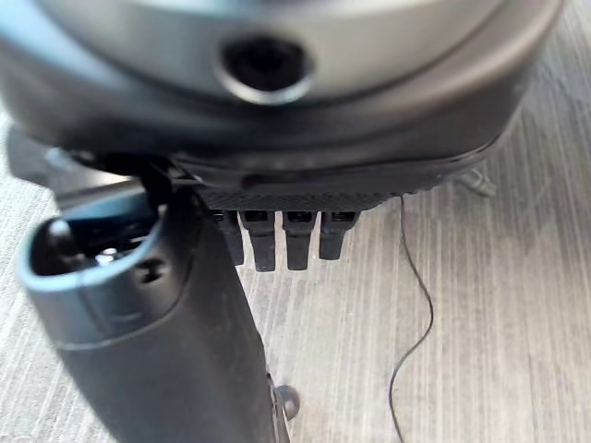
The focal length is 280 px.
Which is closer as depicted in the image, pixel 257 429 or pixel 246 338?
pixel 246 338

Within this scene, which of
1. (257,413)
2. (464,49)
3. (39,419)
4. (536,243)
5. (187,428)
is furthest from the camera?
(536,243)

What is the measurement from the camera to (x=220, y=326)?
6.8cm

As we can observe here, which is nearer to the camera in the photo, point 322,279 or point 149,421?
point 149,421

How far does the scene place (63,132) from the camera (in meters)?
0.05

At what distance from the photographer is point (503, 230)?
0.74 meters

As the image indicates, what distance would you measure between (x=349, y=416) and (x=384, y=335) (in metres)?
0.17

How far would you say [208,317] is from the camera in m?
0.06

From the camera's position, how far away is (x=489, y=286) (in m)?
0.68

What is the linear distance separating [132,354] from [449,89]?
7.5 centimetres

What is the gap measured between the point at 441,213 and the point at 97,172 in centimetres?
80.4

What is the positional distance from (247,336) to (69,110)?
67mm

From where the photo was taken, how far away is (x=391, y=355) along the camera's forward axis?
59.5 cm

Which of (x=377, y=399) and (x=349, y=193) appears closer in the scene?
(x=349, y=193)

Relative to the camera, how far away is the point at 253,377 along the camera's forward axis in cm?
9.1

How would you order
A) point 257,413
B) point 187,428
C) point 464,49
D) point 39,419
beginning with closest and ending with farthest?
point 464,49, point 187,428, point 257,413, point 39,419

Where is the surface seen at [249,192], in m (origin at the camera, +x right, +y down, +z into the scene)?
(-0.010, -0.009, 0.062)

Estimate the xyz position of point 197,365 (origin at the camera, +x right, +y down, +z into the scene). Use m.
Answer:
(-0.022, 0.031, 0.064)

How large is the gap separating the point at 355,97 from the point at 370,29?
0.052 feet

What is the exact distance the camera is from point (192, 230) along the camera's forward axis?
6.1 cm

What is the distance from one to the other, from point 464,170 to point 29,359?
2.549 ft

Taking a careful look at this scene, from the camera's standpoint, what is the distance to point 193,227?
6.2 cm

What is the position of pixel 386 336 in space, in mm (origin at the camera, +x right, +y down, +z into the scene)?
(199, 230, 607)
